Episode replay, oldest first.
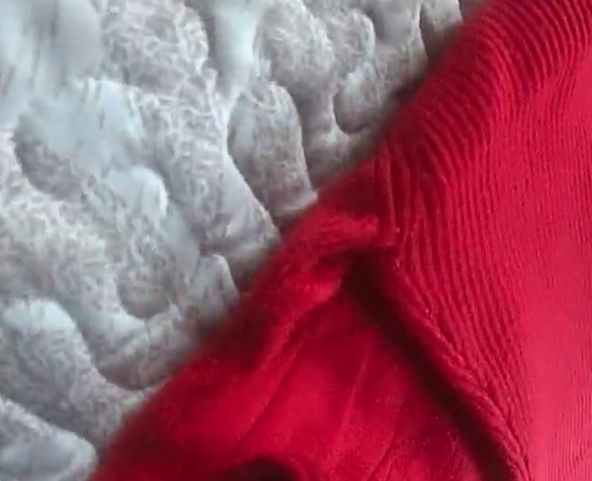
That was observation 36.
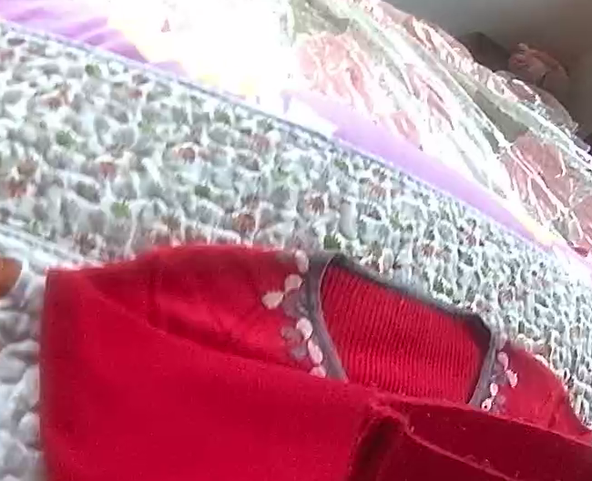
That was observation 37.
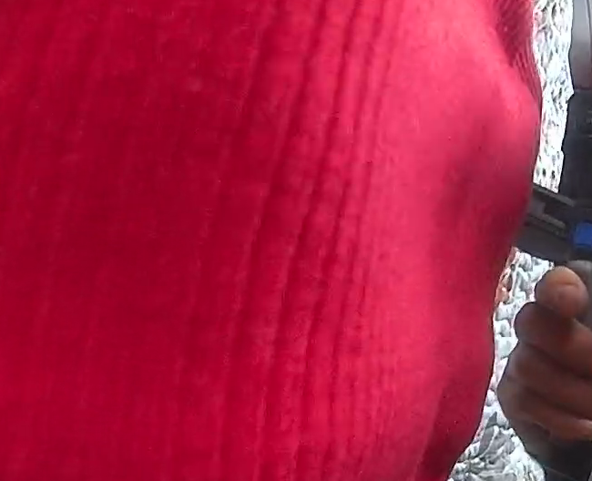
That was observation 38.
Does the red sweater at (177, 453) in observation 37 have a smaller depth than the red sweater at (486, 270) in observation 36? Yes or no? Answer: no
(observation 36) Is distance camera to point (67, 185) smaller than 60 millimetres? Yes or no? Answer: no
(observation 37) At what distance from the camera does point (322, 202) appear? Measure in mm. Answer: 414
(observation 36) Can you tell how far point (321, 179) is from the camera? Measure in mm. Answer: 136
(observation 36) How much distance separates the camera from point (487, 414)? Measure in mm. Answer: 179
